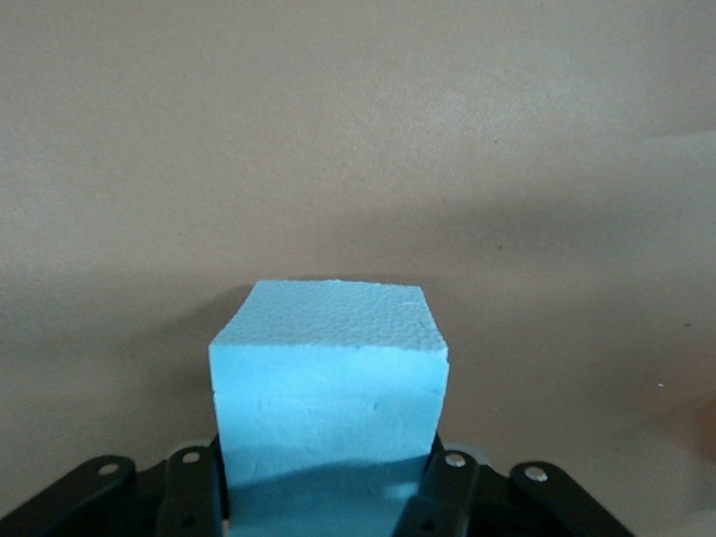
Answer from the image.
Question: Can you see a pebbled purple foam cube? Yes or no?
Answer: no

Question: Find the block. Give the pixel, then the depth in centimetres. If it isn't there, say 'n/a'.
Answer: (x=328, y=379), 10.3 centimetres

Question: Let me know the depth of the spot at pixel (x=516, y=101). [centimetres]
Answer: around 18.6 centimetres

